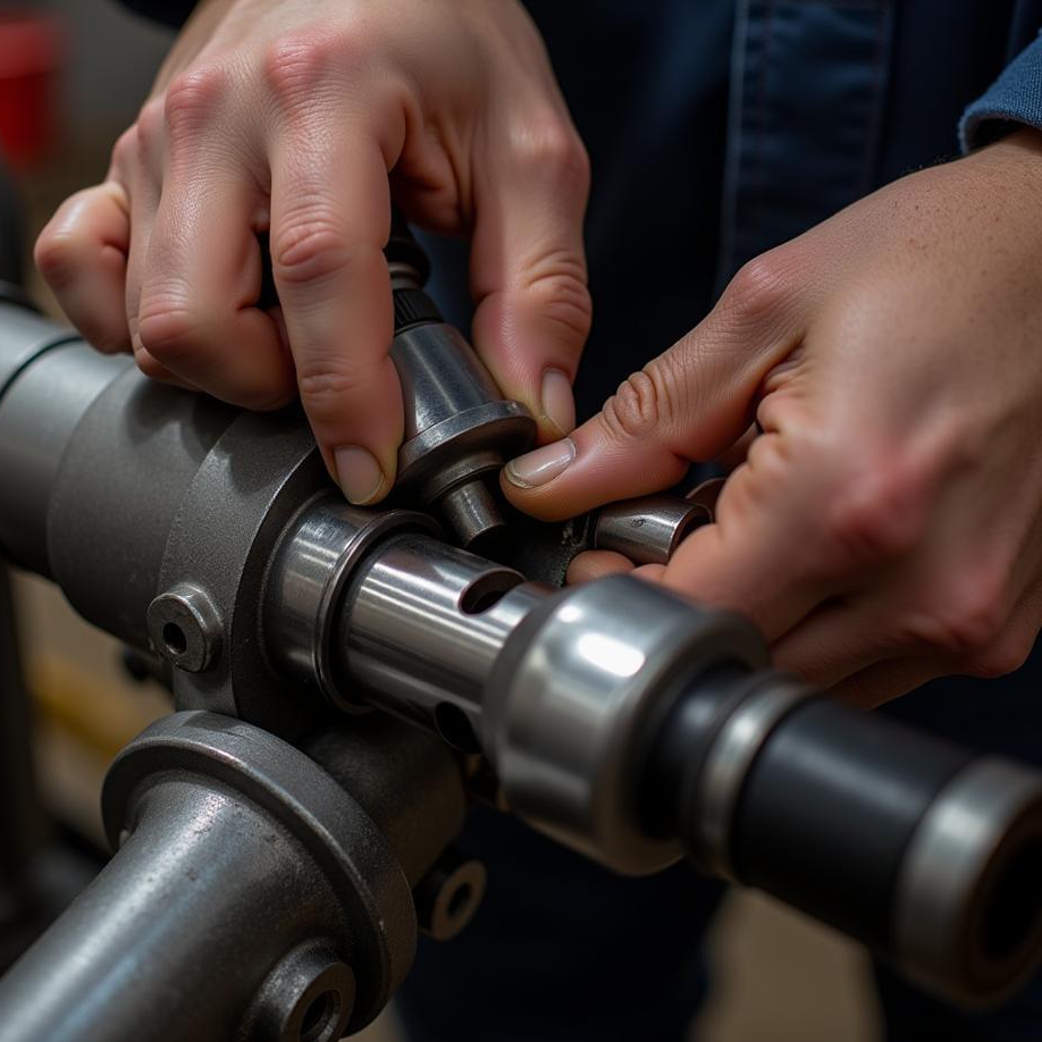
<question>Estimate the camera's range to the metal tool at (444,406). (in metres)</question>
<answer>~0.430 metres</answer>
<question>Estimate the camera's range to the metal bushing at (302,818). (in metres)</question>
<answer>~0.397 metres</answer>
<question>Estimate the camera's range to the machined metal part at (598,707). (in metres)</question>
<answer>~0.351 metres</answer>
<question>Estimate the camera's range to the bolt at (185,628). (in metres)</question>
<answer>~0.413 metres</answer>
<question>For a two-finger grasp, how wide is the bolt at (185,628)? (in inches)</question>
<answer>~0.7 inches</answer>
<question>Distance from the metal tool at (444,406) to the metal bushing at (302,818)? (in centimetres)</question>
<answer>~9.0 centimetres</answer>
